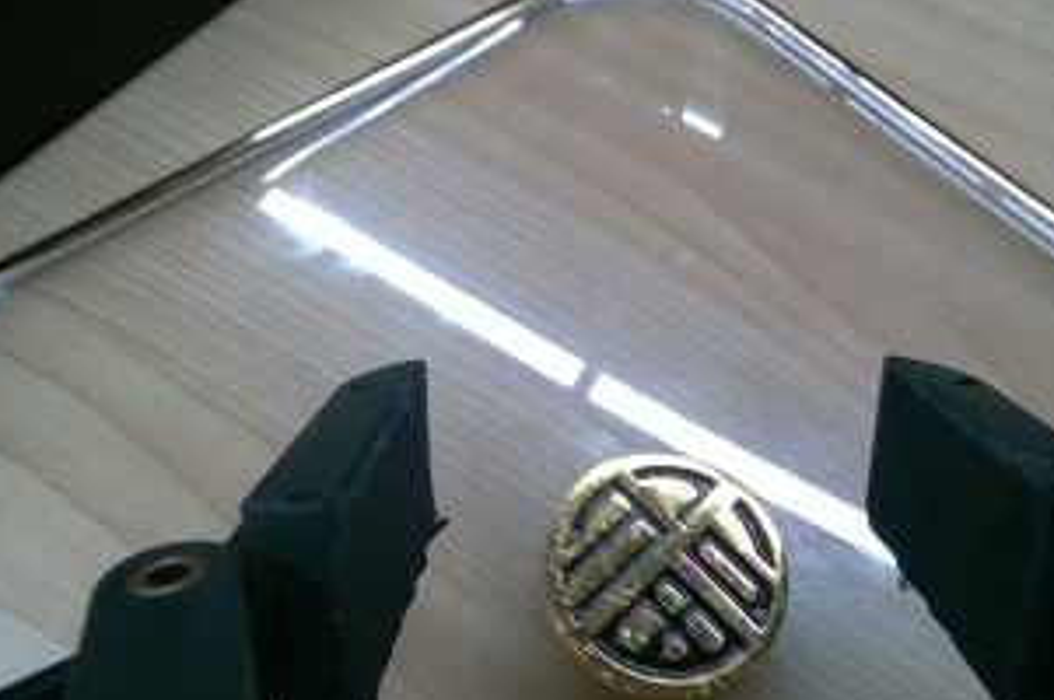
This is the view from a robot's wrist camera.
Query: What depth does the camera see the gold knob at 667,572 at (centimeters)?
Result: 11.3 centimeters
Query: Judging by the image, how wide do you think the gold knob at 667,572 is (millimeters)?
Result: 36 millimeters
